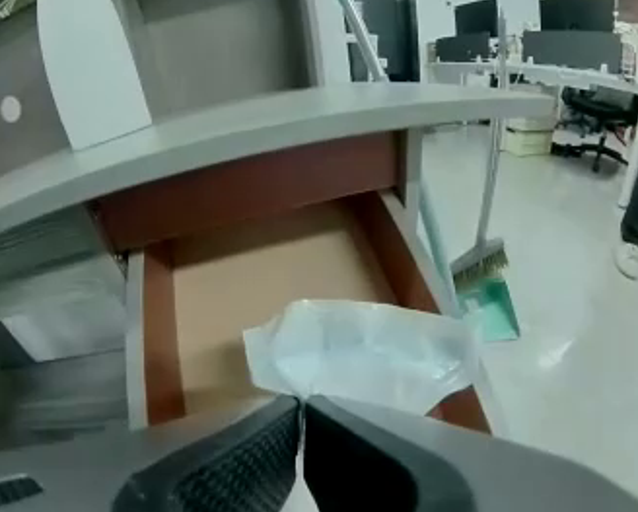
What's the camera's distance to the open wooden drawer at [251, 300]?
0.22 meters
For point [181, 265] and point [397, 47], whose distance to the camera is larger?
Point [397, 47]
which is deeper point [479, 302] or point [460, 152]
Point [460, 152]
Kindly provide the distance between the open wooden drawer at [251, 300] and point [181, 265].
0.07 meters
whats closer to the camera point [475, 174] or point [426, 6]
Point [475, 174]
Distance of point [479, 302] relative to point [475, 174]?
1.44 meters
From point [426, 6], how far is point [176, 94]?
3.71 meters
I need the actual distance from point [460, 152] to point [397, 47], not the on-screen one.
1.55 meters
